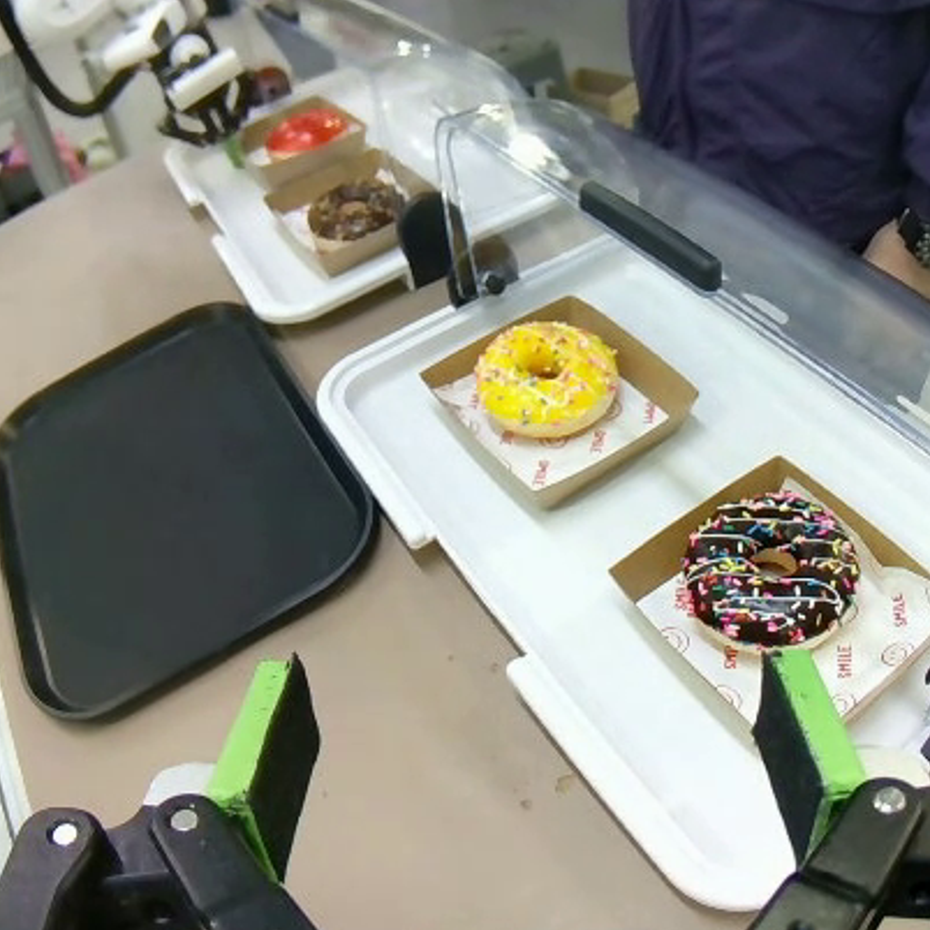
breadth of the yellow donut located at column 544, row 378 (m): 0.09
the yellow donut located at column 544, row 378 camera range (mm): 533
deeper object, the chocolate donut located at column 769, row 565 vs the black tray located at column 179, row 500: black tray
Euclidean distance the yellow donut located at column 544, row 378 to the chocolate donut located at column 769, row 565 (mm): 196
